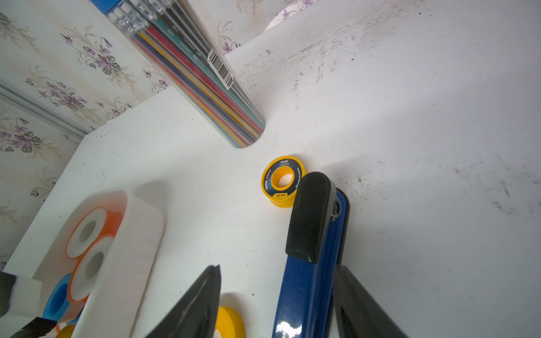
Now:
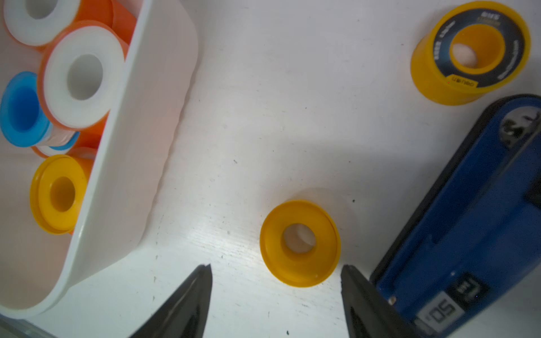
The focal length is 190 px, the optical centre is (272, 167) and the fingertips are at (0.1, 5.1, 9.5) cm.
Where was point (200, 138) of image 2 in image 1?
[161, 282]
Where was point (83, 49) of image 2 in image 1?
[97, 250]
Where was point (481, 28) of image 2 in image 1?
[282, 168]
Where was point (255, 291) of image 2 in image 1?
out of view
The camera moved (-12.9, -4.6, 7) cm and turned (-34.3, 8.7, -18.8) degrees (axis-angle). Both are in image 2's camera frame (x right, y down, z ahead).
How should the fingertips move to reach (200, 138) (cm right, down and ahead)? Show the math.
In image 1: (161, 282)
Lens distortion: small
With the camera's turn undone = (161, 282) rotated by (34.3, -8.7, 18.8) degrees = (119, 118)
Parallax in x = 119 - 200 = -81 px
Pixels from centre = 119 - 272 = -153 px
Depth = (focal length * move right - pixels from centre * move ahead) / parallax = (190 * (-12.9) - (-153) * 7) / (-81) = (-2451 - (-1071)) / (-81) = -1380 / (-81) = 17.0 cm
Right of the camera = (x - centre x) * depth / focal length = (200 - 272) * 17.0 / 190 = -6.4 cm
Down from the camera = (y - centre y) * depth / focal length = (138 - 167) * 17.0 / 190 = -2.6 cm
Offset = (right, down, depth) - fingertips = (-6.4, -2.6, 17.0) - (0.1, 5.1, 9.5) = (-6.5, -7.7, 7.5) cm
Between the fingers? no
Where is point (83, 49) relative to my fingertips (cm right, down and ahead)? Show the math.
In image 1: (97, 250)
Lens distortion: small, but non-square pixels can throw off triangulation
Depth ≈ 13.1 cm
Right of the camera ≈ -13.1 cm
Down from the camera ≈ -7.6 cm
Offset = (right, down, depth) - fingertips = (-13.1, -7.6, 13.1) - (0.1, 5.1, 9.5) = (-13.2, -12.7, 3.6) cm
Between the fingers? no
